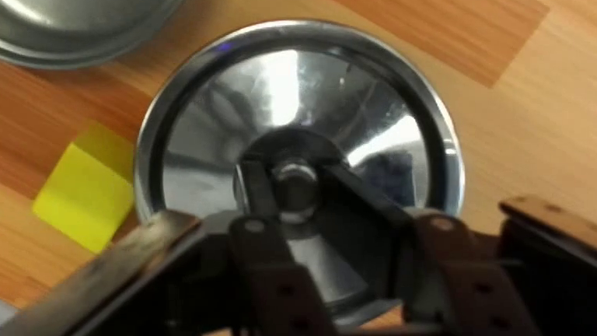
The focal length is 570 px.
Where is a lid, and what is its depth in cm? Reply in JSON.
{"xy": [280, 97], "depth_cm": 17.1}
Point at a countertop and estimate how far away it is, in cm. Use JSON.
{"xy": [571, 97], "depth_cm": 19.6}
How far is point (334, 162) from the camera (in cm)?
16.9
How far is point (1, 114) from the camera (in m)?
0.22
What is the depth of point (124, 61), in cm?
20.9
